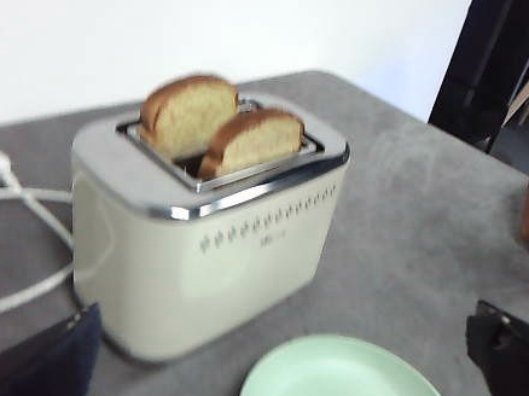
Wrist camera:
The side of the gripper that the brown crust near (x=248, y=120) is on is the left.
The side of the gripper that the toaster is on is the left.
Looking down the gripper's axis, the fingertips are behind the toaster by 27.2 centimetres.
In the gripper's forward direction, the gap from the tips to the brown crust near (x=248, y=120) measures 32.7 centimetres.
